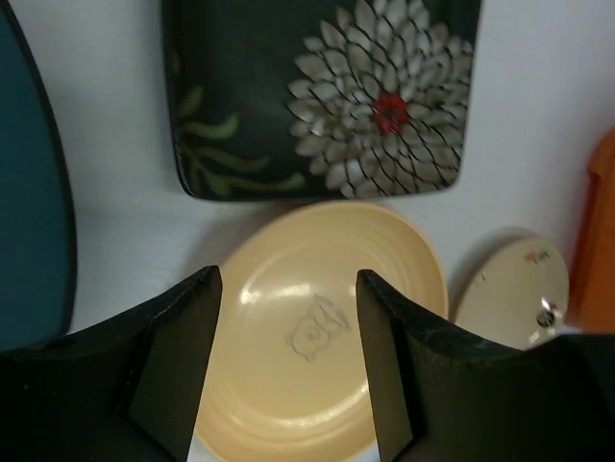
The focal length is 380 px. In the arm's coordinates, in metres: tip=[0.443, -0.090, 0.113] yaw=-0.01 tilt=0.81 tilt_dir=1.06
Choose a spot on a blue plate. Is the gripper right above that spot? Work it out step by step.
Blue plate: at (36, 228)
Where the gripper would land: (225, 235)
Gap right in the picture ≈ -0.094 m
Gap up in the picture ≈ 0.014 m
Picture right, in the arm's axes = (cos(yaw), sin(yaw)) = (cos(-0.01), sin(-0.01)) = (1.000, -0.010)
Picture up, in the arm's axes = (-sin(yaw), cos(yaw)) = (0.010, 1.000)
Move = gap right × picture right + gap up × picture up = -0.094 × (1.000, -0.010) + 0.014 × (0.010, 1.000) = (-0.094, 0.015) m
New position = tip + move = (0.443, -0.090) + (-0.094, 0.015) = (0.349, -0.075) m
Length of the move = √((-0.094)² + 0.015²) = 0.095 m
Lined up (within 0.02 m)? 0.095 ≥ 0.02, so no
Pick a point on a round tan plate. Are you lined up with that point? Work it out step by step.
Round tan plate: at (284, 398)
Where the gripper would land: (225, 235)
Gap right in the picture ≈ 0.038 m
Gap up in the picture ≈ -0.124 m
Picture right, in the arm's axes = (cos(yaw), sin(yaw)) = (cos(-0.01), sin(-0.01)) = (1.000, -0.010)
Picture up, in the arm's axes = (-sin(yaw), cos(yaw)) = (0.010, 1.000)
Move = gap right × picture right + gap up × picture up = 0.038 × (1.000, -0.010) + (-0.124) × (0.010, 1.000) = (0.037, -0.124) m
New position = tip + move = (0.443, -0.090) + (0.037, -0.124) = (0.480, -0.214) m
Length of the move = √(0.037² + (-0.124)²) = 0.129 m
Lined up (within 0.02 m)? 0.129 ≥ 0.02, so no
